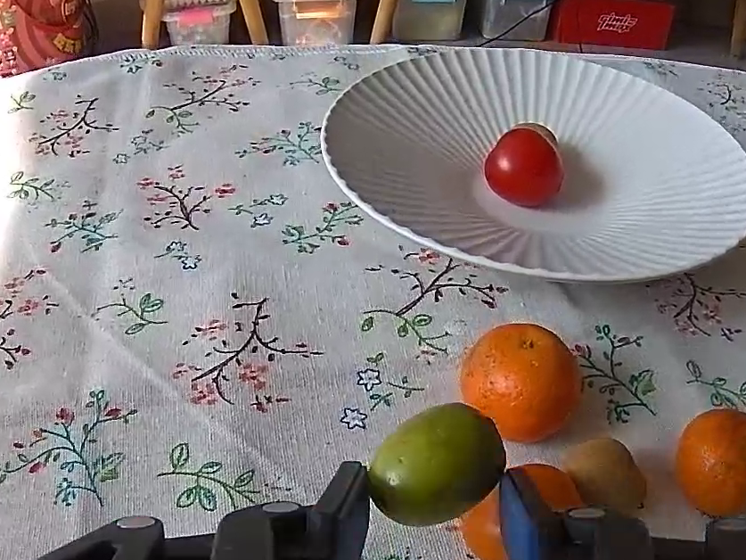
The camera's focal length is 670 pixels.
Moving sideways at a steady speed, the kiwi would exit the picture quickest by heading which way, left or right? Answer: Right.
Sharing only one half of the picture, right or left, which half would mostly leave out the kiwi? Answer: Left.
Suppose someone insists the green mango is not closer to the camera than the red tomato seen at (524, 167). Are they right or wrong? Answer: Wrong.
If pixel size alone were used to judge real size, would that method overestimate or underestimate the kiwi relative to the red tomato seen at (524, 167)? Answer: Overestimate.
